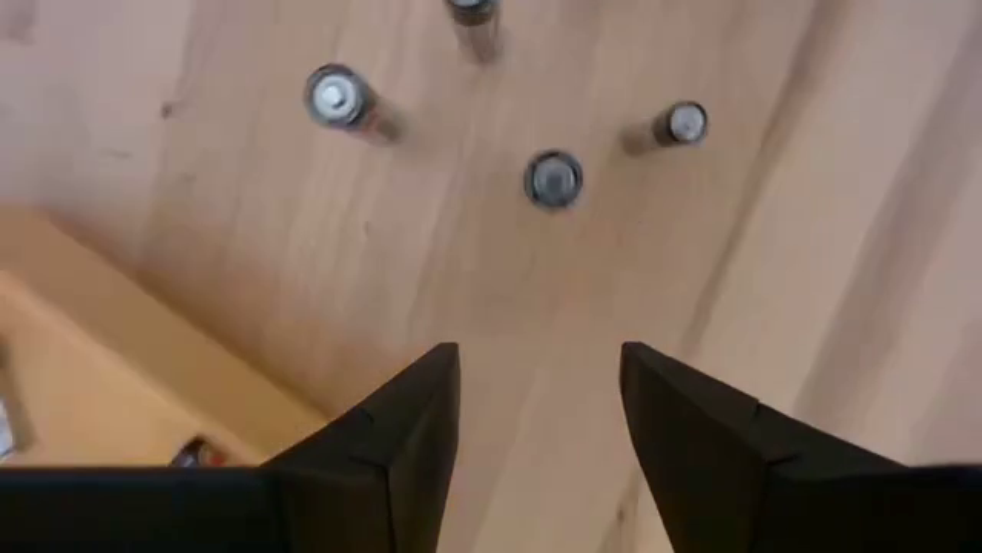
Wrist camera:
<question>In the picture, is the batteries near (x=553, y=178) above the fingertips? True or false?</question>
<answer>true</answer>
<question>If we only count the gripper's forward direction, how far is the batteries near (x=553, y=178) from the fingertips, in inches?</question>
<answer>1</answer>
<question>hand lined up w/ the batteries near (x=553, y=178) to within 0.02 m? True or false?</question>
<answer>false</answer>
